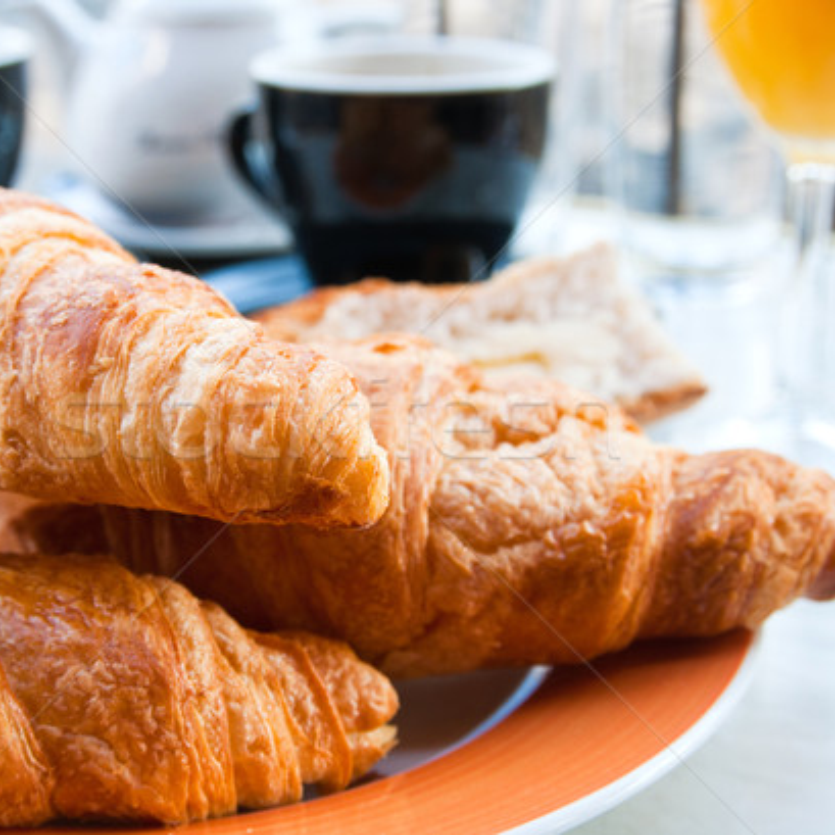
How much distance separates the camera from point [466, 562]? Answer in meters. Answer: 0.446 m from the camera.
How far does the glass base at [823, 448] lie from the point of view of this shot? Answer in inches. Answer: Looks like 23.3 in.
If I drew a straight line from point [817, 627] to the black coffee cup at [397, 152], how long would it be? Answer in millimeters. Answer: Close to 197 mm.
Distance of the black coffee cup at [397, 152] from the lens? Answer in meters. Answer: Maybe 0.623 m.
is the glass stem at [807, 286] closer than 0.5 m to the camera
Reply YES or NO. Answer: NO.
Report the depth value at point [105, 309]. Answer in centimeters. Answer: That's 42.7 cm.
